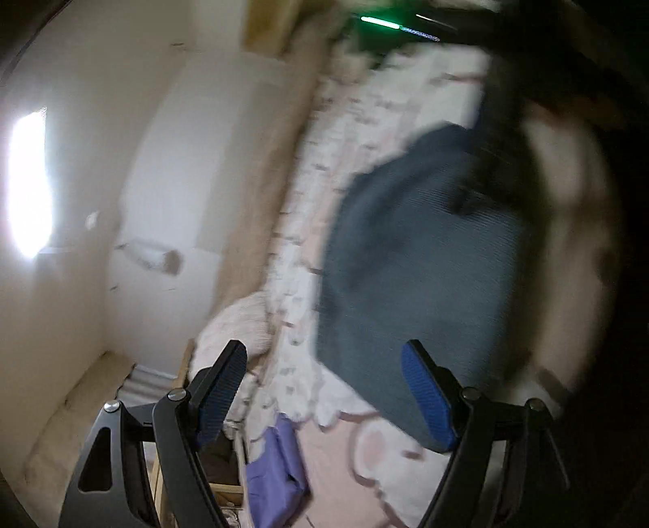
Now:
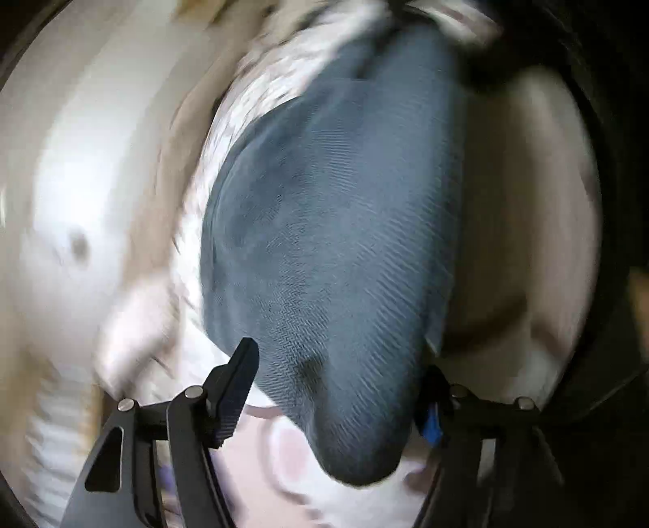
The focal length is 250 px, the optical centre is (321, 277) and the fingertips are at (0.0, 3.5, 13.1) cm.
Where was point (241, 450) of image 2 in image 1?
[329, 448]
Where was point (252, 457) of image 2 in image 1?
[339, 453]
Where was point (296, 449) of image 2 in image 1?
[380, 444]
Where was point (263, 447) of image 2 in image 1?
[350, 445]
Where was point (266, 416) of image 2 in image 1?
[357, 420]
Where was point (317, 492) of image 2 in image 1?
[387, 477]
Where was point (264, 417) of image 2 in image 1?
[355, 421]
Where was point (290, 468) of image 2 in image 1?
[369, 460]
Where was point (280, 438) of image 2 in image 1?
[367, 437]
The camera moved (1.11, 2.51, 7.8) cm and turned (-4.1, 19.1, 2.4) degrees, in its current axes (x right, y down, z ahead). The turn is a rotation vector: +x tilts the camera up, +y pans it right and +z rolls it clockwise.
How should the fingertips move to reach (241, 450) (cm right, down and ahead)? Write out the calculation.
Same point in image 1: (329, 448)
Lens distortion: too large to triangulate
Depth by eye ≈ 23.4 cm
Right of the camera ≈ -9.5 cm
Down from the camera ≈ 20.5 cm
Offset = (right, down, depth) - fingertips = (-9.5, 20.5, 23.4) - (0.0, 3.5, 13.1) = (-9.5, 17.0, 10.3) cm
Between the fingers? no
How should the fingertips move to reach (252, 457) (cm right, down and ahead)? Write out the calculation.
Same point in image 1: (339, 453)
Lens distortion: too large to triangulate
Depth by eye ≈ 21.3 cm
Right of the camera ≈ -7.5 cm
Down from the camera ≈ 19.5 cm
Offset = (right, down, depth) - fingertips = (-7.5, 19.5, 21.3) - (0.0, 3.5, 13.1) = (-7.5, 16.0, 8.2) cm
Between the fingers? no
